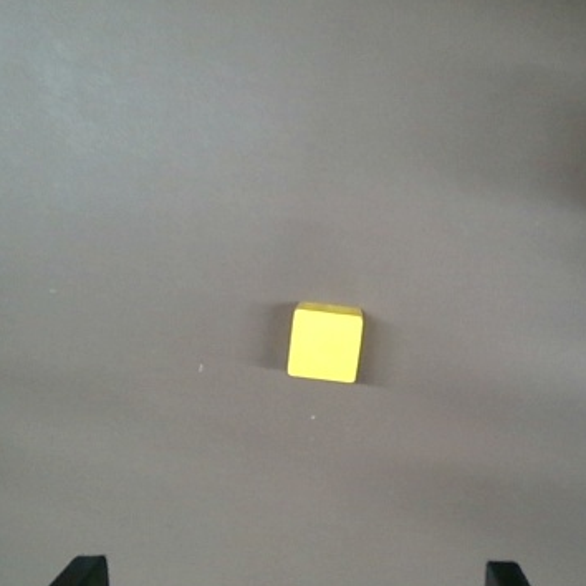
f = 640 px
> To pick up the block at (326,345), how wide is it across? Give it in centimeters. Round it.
5 cm
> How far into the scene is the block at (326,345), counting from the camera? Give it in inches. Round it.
18 in
